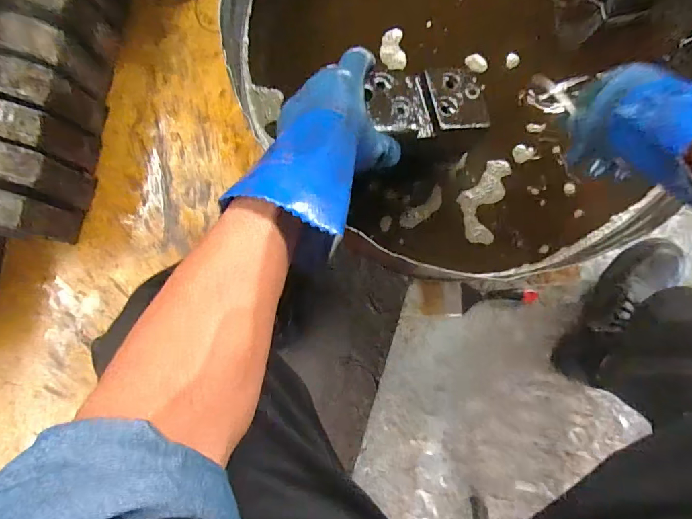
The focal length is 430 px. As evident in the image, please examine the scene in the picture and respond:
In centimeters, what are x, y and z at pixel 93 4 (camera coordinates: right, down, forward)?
(-48.0, -48.3, 82.3)

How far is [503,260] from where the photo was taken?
25.10 inches

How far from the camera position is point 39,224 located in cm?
78.3

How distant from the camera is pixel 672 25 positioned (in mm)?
570

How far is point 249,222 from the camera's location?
0.304 metres

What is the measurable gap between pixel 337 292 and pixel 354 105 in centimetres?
47.7

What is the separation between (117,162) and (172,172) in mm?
111

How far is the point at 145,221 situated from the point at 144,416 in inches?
29.59

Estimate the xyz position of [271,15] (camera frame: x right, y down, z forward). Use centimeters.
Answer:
(-10.5, -34.1, 61.5)

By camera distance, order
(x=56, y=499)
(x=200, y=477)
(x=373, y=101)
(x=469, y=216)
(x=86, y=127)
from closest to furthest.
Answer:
1. (x=56, y=499)
2. (x=200, y=477)
3. (x=373, y=101)
4. (x=469, y=216)
5. (x=86, y=127)

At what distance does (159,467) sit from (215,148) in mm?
779

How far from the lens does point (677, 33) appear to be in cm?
56.3

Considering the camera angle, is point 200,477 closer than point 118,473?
No

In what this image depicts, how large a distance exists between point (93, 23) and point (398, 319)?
32.06 inches

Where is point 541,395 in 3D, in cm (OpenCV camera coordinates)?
(36.0, 25.0, 78.8)

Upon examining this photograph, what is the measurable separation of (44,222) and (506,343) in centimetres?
88.9

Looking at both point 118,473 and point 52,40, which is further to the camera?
point 52,40

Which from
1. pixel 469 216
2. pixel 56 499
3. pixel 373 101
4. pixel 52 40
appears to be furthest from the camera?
pixel 52 40

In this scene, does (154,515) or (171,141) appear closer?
(154,515)

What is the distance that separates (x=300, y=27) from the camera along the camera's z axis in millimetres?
656

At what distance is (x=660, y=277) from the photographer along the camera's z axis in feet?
2.287

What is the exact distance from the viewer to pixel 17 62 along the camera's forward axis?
0.724 meters

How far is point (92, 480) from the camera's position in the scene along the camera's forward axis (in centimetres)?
18.9
